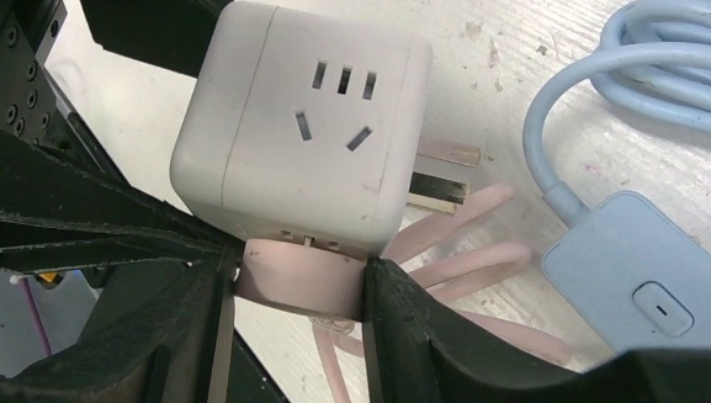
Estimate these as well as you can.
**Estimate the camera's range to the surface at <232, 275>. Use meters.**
That's 0.132 m.

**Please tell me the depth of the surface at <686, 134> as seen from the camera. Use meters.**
I'd say 0.207 m.

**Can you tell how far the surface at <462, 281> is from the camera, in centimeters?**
The depth is 24.4 cm.

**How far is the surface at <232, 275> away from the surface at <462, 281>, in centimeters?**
About 13.8 cm, straight-line.

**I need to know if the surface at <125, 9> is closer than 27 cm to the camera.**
Yes

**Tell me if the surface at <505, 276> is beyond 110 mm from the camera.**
Yes

